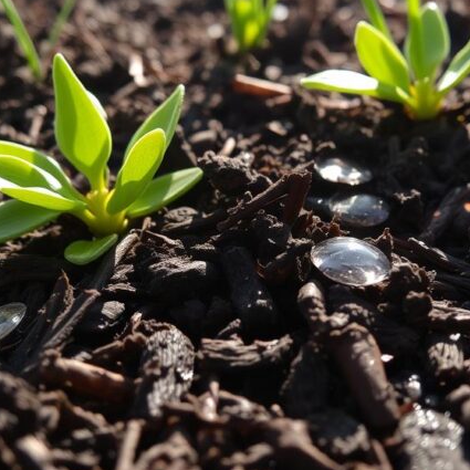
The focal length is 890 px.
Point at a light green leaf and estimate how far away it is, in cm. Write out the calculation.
Pixel: (80, 125)
Endpoints: (56, 54), (101, 189)
Size in pixels = √((101 − 56)² + (189 − 54)²) = 142 px
Physical size ≈ 2.9 cm
Distance from the camera = focal length × physical size / size in pixels = 890 × 2.9 / 142 = 18.2 cm
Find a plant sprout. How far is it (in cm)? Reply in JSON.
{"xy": [91, 160], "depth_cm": 18.6}
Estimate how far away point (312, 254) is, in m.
0.171
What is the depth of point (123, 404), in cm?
15.6
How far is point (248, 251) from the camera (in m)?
0.181
